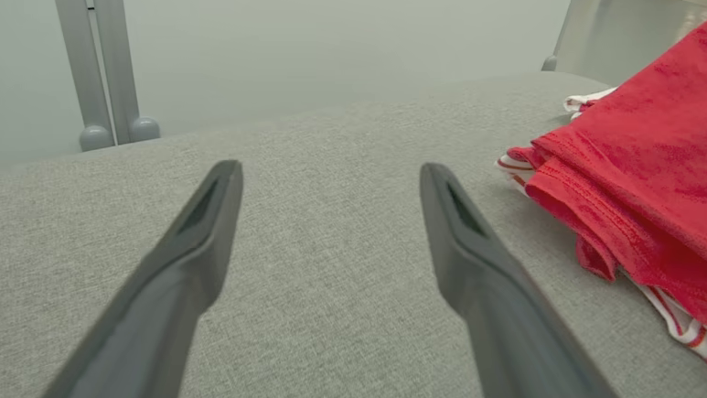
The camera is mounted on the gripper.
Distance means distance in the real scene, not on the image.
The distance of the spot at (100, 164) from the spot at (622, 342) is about 0.348 meters.
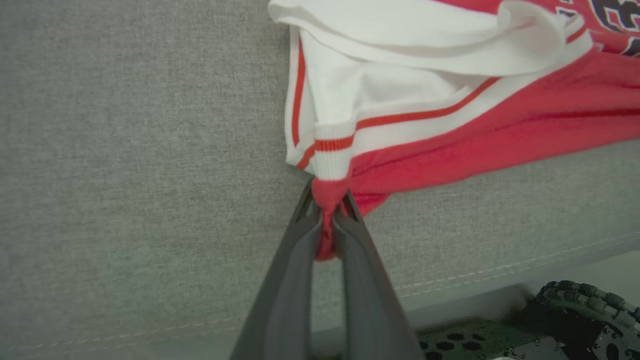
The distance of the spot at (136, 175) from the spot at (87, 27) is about 0.078 meters.
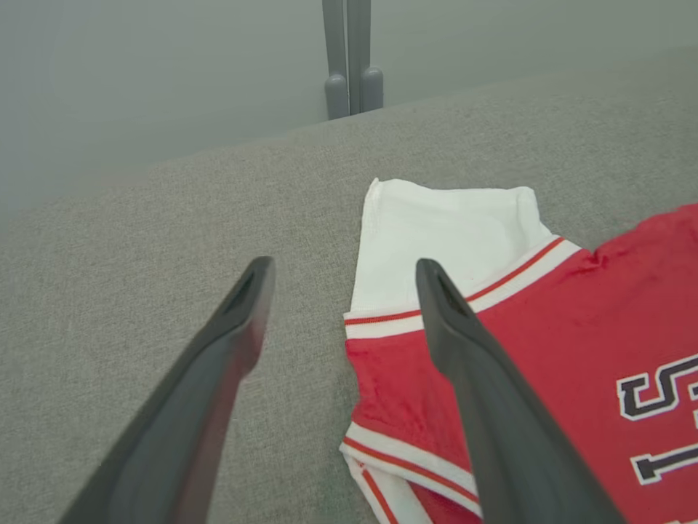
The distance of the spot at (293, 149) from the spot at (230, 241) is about 0.118 meters.
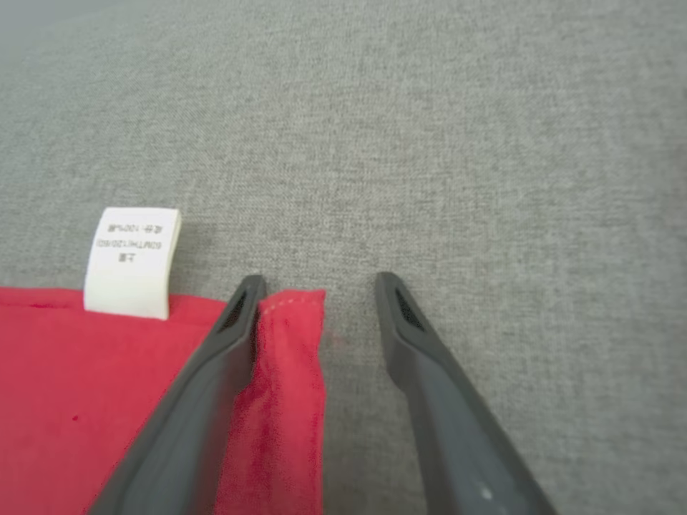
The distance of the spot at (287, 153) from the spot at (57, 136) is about 0.118 meters.
